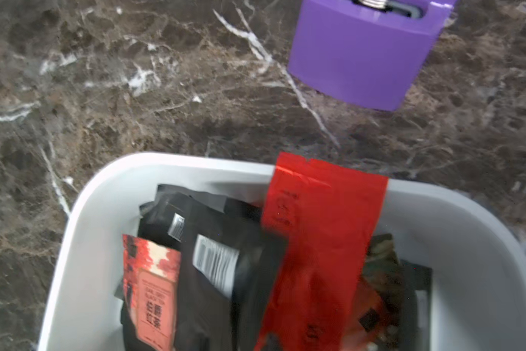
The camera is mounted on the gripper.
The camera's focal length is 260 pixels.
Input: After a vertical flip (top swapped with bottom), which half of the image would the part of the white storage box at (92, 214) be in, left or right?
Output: left
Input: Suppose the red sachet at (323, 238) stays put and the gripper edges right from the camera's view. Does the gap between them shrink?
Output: yes
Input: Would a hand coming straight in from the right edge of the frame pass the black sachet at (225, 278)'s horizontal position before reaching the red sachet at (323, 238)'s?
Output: no
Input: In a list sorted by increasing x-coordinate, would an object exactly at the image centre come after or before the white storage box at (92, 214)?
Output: after
